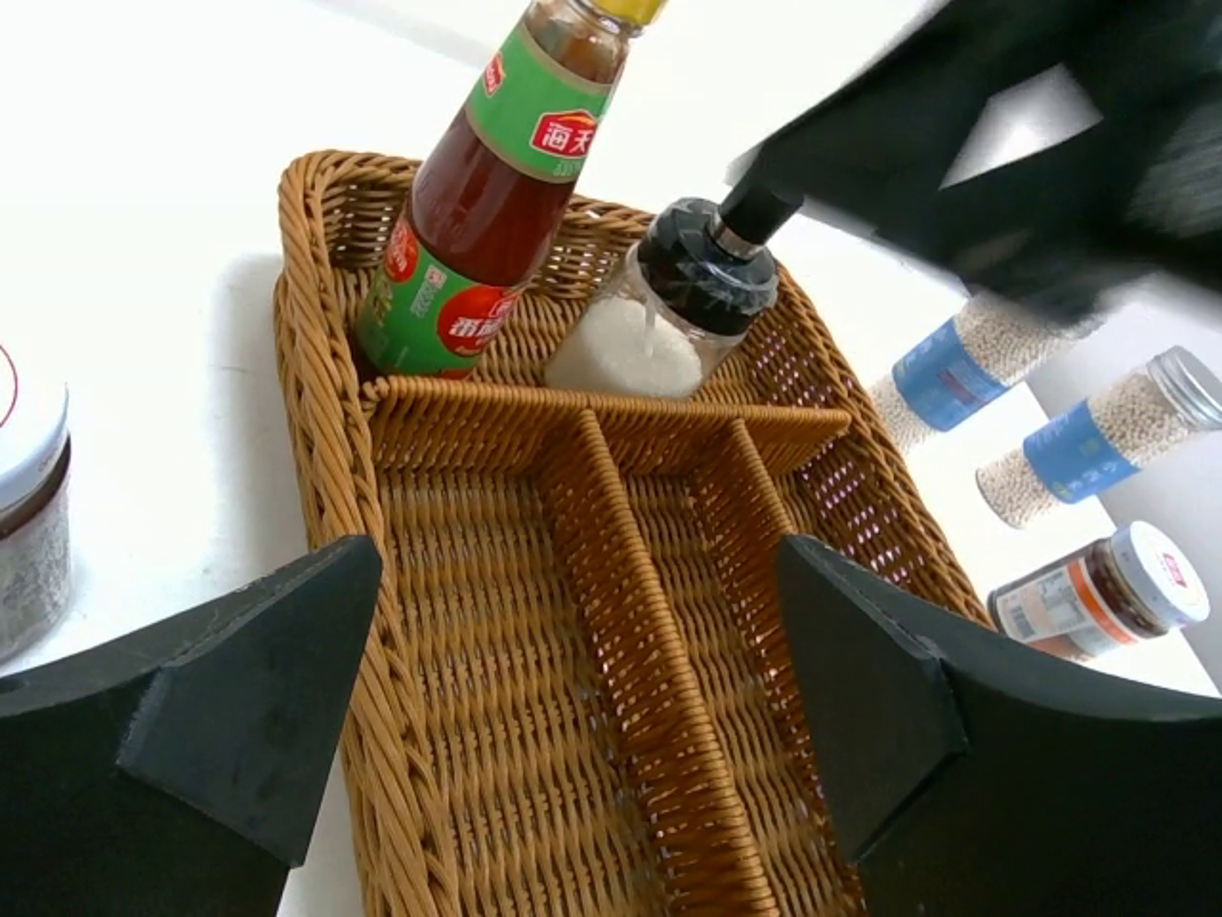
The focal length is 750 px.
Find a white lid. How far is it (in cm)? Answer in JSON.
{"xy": [1156, 568], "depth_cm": 40.5}
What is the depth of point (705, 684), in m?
0.315
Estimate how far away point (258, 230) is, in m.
0.340
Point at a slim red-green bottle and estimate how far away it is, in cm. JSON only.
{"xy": [482, 214], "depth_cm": 24.0}
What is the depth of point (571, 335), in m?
0.348
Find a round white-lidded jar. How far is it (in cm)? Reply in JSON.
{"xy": [35, 449], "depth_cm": 15.4}
